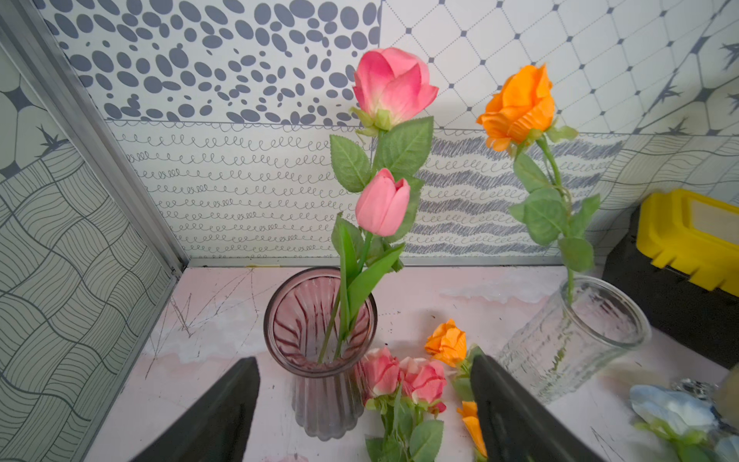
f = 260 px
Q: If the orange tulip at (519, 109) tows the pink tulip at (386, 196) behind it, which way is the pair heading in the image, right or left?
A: right
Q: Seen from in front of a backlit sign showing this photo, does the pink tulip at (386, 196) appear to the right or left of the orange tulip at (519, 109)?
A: left
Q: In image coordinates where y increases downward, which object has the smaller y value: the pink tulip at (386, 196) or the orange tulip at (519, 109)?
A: the orange tulip
